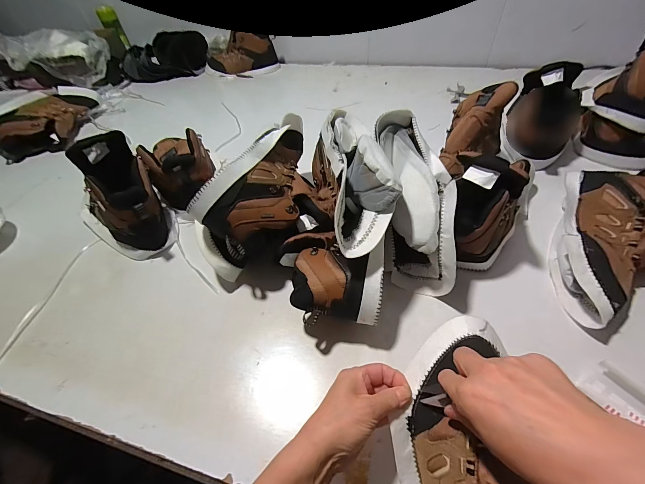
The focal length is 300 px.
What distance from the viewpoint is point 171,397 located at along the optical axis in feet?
1.317

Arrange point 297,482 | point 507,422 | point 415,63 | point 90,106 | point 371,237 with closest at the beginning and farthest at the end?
1. point 507,422
2. point 297,482
3. point 371,237
4. point 90,106
5. point 415,63

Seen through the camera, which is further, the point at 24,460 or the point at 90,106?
the point at 90,106

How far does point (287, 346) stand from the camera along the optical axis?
43.2cm

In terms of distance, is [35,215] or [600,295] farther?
[35,215]

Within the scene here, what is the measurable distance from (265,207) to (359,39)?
3.076 feet

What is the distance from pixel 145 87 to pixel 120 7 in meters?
0.406

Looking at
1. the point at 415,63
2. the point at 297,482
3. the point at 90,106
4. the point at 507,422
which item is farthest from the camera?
the point at 415,63

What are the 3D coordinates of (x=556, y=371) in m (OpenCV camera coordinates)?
(0.161, 0.089, 0.210)

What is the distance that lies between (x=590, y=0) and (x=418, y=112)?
22.95 inches

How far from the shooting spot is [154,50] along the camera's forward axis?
114.8 cm

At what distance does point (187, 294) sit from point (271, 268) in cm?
14.6

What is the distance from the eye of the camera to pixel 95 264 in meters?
0.564

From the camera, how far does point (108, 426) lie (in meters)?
0.379

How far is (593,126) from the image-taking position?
630 millimetres

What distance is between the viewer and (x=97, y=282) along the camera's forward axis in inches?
21.23

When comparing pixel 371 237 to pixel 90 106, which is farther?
pixel 90 106

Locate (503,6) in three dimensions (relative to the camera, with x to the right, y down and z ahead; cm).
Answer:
(54.0, -70.2, 90.4)

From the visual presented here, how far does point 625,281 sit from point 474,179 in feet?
0.790

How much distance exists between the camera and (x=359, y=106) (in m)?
0.908

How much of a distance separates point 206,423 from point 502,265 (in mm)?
486

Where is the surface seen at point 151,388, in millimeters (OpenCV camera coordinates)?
(-232, 199, 413)

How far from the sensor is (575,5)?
869 millimetres
